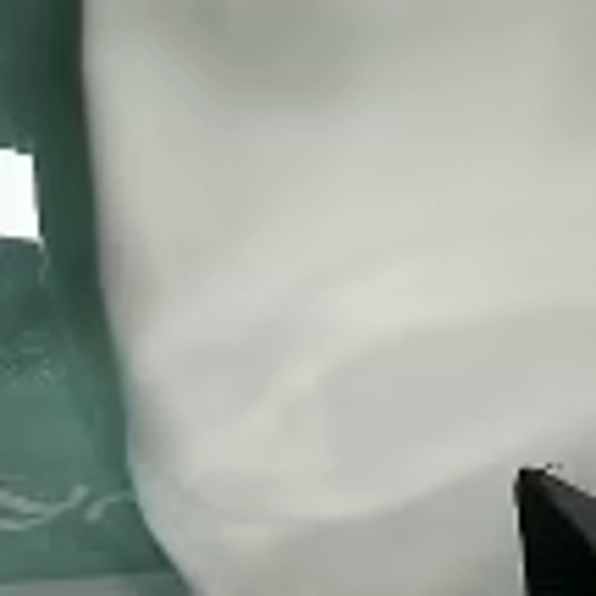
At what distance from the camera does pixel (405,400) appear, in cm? about 24.4 centimeters
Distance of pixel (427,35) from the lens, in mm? about 183 millimeters
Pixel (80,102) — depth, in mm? about 161 millimeters
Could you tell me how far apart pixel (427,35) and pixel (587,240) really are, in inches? about 2.7 inches
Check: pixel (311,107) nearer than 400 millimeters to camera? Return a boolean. true
